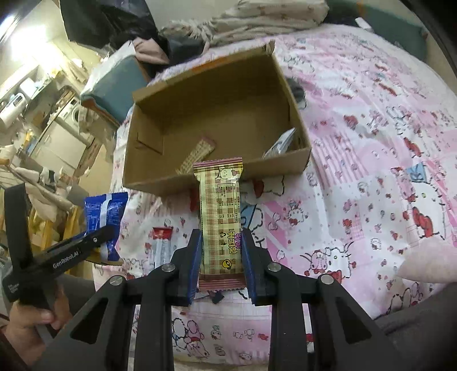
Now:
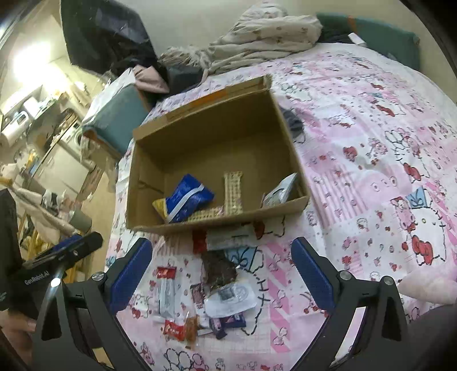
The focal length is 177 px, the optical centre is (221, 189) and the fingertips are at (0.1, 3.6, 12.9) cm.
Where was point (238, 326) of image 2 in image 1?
[236, 289]
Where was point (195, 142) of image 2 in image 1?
[196, 103]
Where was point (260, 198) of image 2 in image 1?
[259, 157]
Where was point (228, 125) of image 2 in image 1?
[231, 86]
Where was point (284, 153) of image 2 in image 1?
[284, 113]
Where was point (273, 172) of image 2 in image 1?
[273, 132]
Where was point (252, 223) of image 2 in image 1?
[251, 181]
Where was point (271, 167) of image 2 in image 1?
[271, 128]
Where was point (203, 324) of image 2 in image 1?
[199, 286]
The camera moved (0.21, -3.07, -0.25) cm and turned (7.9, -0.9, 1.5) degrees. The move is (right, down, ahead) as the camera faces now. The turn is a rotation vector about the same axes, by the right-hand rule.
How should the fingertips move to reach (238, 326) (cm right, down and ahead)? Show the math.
In image 1: (236, 289)
Lens distortion: too large to triangulate
Depth by eye ≈ 18.7 cm
Right of the camera ≈ 2.4 cm
Down from the camera ≈ 18.7 cm
Offset = (right, down, depth) - fingertips = (2.4, 18.7, 18.7) - (0.1, 3.6, 12.9) = (2.3, 15.1, 5.8) cm
Between the fingers? no
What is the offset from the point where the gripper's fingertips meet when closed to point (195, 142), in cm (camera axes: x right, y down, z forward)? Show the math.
In image 1: (196, 103)
Lens distortion: too large to triangulate
Depth by eye ≈ 35.4 cm
Right of the camera ≈ -5.3 cm
Down from the camera ≈ -9.9 cm
Offset = (right, down, depth) - fingertips = (-5.3, -9.9, 35.4) - (0.1, 3.6, 12.9) = (-5.4, -13.5, 22.5) cm
Between the fingers? no
